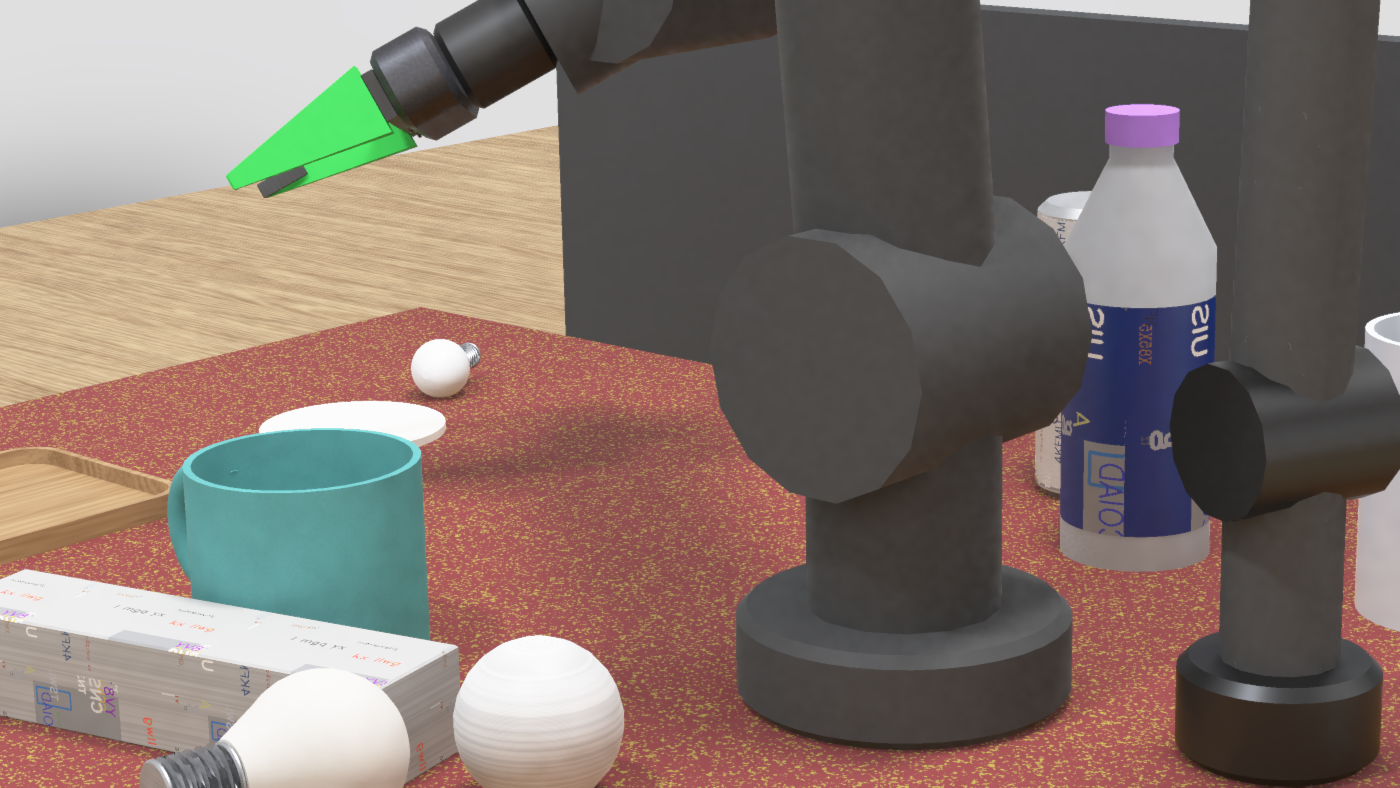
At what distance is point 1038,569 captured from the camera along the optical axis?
1149 millimetres

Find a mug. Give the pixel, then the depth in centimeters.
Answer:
(307,533), 99.5 centimeters

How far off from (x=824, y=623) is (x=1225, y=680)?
0.146 meters

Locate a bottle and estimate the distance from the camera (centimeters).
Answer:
(1136, 353), 112.0 centimeters

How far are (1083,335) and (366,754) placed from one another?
11.79 inches

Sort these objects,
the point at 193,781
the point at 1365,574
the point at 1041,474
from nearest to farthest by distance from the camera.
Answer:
the point at 193,781, the point at 1365,574, the point at 1041,474

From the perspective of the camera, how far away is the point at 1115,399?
1.128 meters

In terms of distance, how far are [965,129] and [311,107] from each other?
0.338m

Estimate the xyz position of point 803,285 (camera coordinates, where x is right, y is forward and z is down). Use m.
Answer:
(0.035, 0.940, -0.037)

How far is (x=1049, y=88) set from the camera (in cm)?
147.7

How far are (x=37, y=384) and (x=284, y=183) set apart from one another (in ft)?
11.586

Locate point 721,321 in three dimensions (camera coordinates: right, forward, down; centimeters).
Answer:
(0.8, 96.9, -2.5)

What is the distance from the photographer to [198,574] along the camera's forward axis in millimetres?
1020

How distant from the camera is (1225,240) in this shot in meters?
1.422

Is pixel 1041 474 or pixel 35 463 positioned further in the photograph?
pixel 35 463

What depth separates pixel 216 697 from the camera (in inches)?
37.60

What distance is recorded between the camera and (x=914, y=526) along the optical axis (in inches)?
37.88

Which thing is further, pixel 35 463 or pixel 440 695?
pixel 35 463

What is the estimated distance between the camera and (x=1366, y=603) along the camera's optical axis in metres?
1.080
